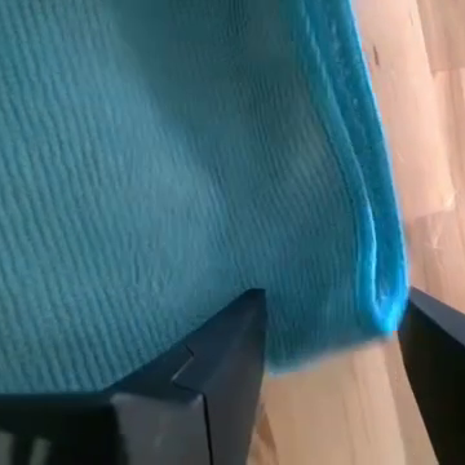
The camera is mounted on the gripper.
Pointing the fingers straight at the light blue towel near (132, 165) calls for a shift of 5.3 centimeters to the left and 3.4 centimeters up.
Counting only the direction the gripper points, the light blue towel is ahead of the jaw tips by 1.1 centimeters.
